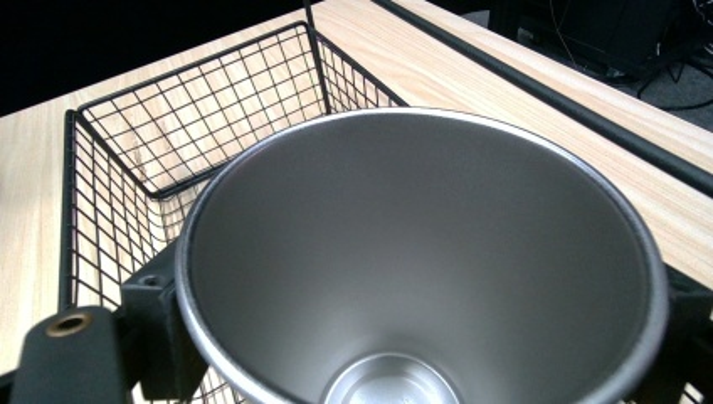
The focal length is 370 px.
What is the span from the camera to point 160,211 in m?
0.25

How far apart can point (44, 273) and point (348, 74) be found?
0.27 metres

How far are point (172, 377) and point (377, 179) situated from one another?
0.06 meters

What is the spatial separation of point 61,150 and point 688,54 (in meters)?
1.76

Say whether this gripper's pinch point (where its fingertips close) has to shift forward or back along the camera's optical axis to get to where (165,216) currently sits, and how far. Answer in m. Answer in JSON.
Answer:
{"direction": "forward", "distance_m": 0.136}

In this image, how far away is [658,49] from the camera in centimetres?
120.7

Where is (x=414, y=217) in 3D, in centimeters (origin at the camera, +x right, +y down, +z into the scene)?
(1.6, 0.4, 10.0)

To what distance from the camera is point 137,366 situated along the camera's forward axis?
6.2cm

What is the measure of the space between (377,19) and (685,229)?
33.6 cm

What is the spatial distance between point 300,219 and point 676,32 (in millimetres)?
1680

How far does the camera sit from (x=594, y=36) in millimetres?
1250

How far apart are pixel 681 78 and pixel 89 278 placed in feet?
5.70

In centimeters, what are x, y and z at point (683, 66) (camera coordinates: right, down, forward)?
(117.5, -48.5, 130.4)

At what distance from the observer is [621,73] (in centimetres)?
127.0

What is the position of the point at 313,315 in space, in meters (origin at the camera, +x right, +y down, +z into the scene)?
(-0.012, 0.031, 0.100)

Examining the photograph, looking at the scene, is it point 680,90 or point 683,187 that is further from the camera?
point 680,90

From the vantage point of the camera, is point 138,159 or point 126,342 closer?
point 126,342

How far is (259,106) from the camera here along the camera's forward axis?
321 millimetres

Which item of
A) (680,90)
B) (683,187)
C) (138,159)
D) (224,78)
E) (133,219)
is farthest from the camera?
(680,90)

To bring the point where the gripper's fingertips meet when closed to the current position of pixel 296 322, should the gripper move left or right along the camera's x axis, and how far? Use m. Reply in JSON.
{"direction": "left", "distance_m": 0.024}

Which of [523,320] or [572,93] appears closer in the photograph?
[523,320]

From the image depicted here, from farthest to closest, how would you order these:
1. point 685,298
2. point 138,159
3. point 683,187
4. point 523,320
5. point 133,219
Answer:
point 138,159, point 133,219, point 683,187, point 523,320, point 685,298

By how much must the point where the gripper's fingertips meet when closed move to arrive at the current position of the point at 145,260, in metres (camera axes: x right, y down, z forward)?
(-0.140, 0.030, 0.114)

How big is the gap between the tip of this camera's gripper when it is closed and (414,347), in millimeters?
40

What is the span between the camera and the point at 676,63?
51.81 inches

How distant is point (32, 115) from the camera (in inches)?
14.31

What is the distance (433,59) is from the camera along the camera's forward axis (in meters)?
0.33
